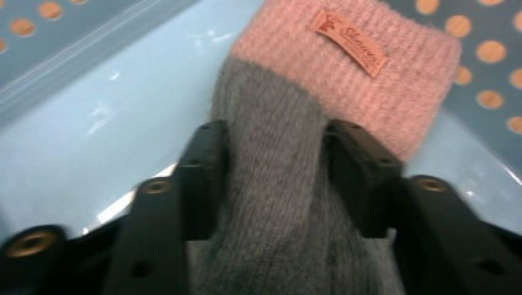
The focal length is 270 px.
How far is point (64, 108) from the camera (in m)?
0.141
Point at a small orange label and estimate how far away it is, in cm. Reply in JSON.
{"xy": [330, 25], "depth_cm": 12.2}
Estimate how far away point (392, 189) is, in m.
0.073
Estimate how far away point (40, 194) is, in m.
0.128
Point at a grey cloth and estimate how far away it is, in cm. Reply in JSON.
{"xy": [287, 247], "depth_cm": 8.4}
